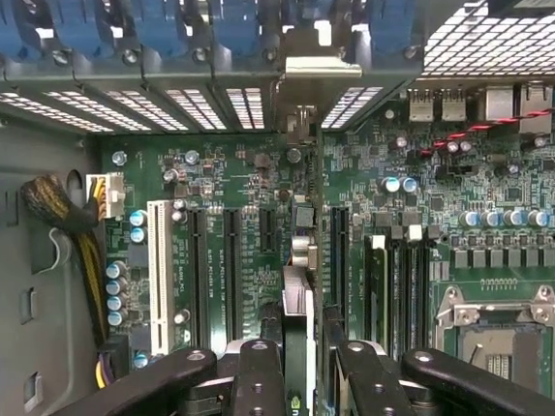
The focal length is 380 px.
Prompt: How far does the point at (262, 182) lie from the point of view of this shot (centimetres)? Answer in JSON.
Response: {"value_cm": 22.0}

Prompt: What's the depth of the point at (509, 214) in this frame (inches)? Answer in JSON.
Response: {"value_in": 8.5}

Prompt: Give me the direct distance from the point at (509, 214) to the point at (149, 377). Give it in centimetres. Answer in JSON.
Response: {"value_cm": 20.9}

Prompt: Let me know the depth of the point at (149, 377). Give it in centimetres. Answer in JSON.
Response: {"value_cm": 9.0}

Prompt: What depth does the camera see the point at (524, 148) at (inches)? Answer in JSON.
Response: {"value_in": 8.6}

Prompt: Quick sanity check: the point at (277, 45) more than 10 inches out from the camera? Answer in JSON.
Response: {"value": false}

